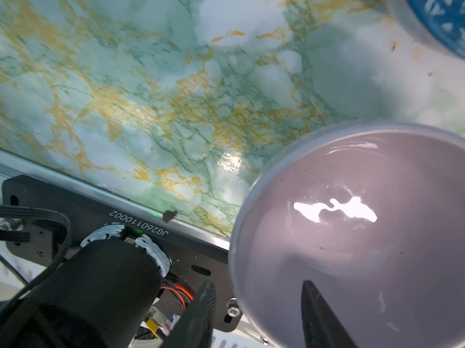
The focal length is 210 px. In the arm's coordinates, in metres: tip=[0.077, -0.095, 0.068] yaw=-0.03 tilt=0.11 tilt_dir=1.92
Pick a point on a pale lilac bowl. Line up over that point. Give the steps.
Pale lilac bowl: at (382, 240)
Where the gripper would land: (255, 258)
Error right in the picture ≈ 0.080 m
Error up in the picture ≈ -0.003 m
Picture right, in the arm's axes = (cos(yaw), sin(yaw)) = (cos(-0.03), sin(-0.03)) = (1.000, -0.030)
Picture up, in the arm's axes = (-sin(yaw), cos(yaw)) = (0.030, 1.000)
Move = error right × picture right + error up × picture up = 0.080 × (1.000, -0.030) + (-0.003) × (0.030, 1.000) = (0.080, -0.005) m
Target = tip + move = (0.077, -0.095) + (0.080, -0.005) = (0.157, -0.100) m
Length of the move = √(0.080² + (-0.005)²) = 0.080 m
Already lined up (within 0.02 m)? 0.080 ≥ 0.02, so no
